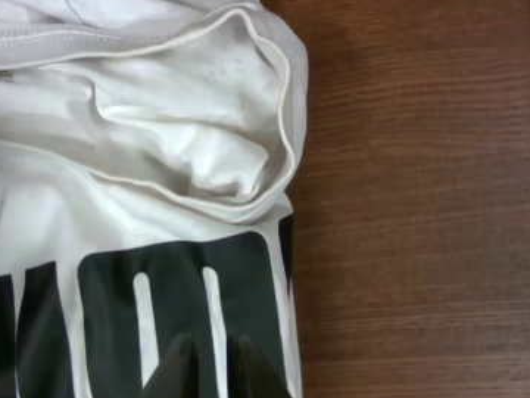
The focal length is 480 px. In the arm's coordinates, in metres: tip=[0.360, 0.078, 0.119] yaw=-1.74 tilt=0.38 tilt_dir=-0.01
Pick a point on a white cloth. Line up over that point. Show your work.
White cloth: at (94, 96)
Where the gripper would land: (240, 246)
Error right in the picture ≈ -0.067 m
Error up in the picture ≈ 0.066 m
Picture right, in the arm's axes = (cos(yaw), sin(yaw)) = (cos(-1.74), sin(-1.74)) = (-0.168, -0.986)
Picture up, in the arm's axes = (-sin(yaw), cos(yaw)) = (0.986, -0.168)
Move = error right × picture right + error up × picture up = -0.067 × (-0.168, -0.986) + 0.066 × (0.986, -0.168) = (0.076, 0.055) m
New position = tip + move = (0.360, 0.078) + (0.076, 0.055) = (0.436, 0.133) m
Length of the move = √(0.076² + 0.055²) = 0.094 m
Lined up to begin with (within 0.02 m)? 0.094 ≥ 0.02, so no
